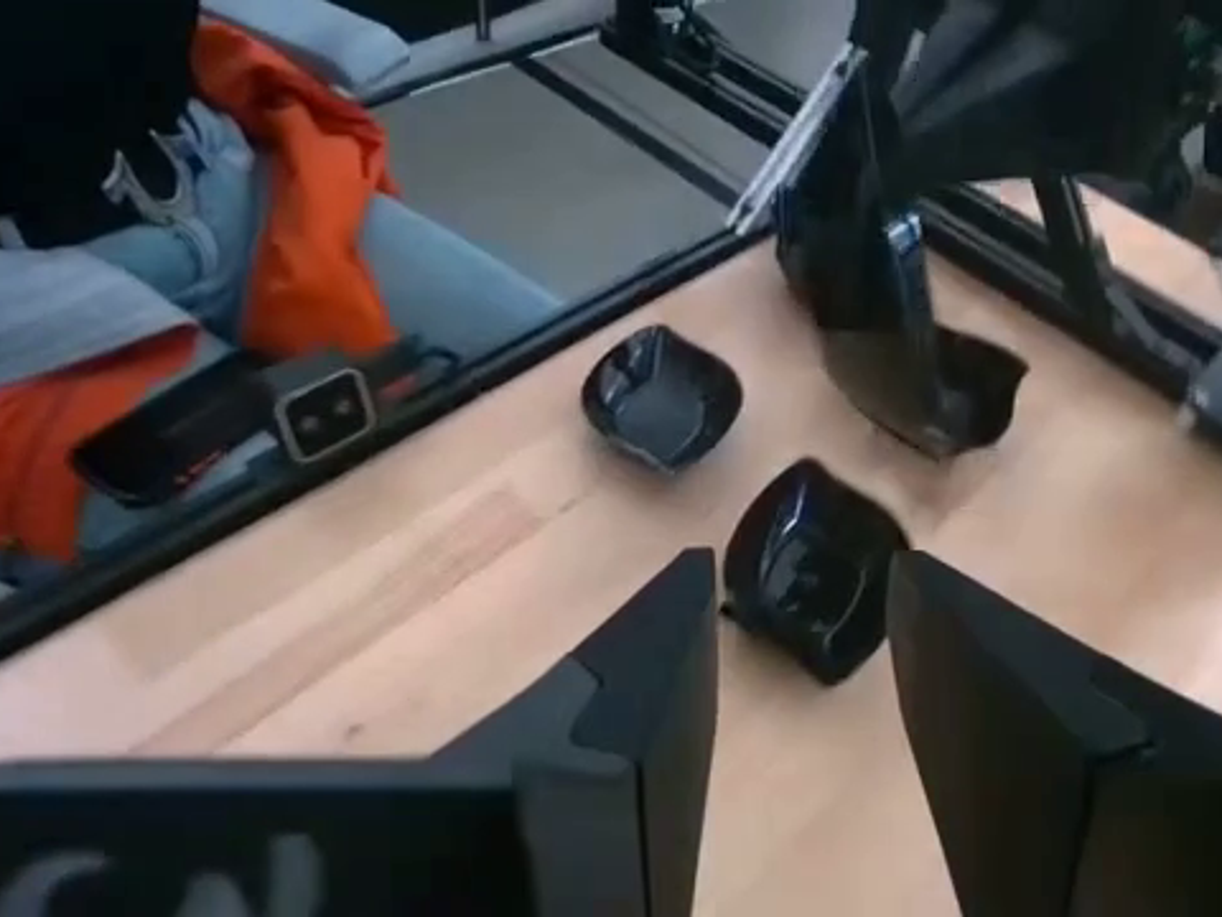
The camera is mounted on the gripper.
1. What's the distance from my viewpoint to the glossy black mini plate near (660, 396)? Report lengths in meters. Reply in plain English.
The distance between the lens and the glossy black mini plate near (660, 396) is 0.506 m.
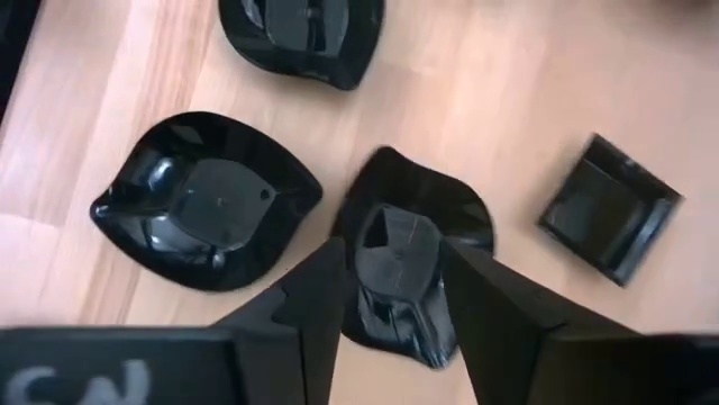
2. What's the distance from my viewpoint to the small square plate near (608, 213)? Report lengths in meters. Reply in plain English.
The distance between the lens and the small square plate near (608, 213) is 0.208 m.
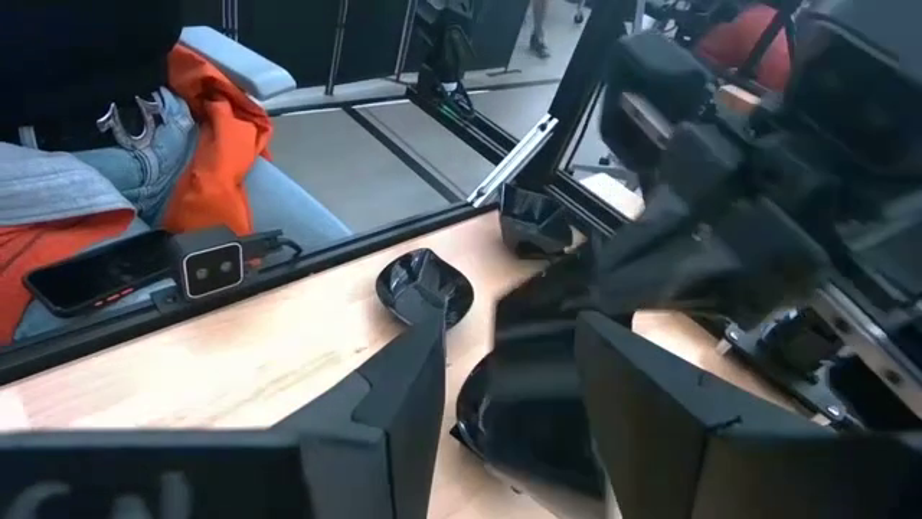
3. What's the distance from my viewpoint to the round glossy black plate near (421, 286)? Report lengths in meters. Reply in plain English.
The distance between the lens and the round glossy black plate near (421, 286) is 0.492 m.
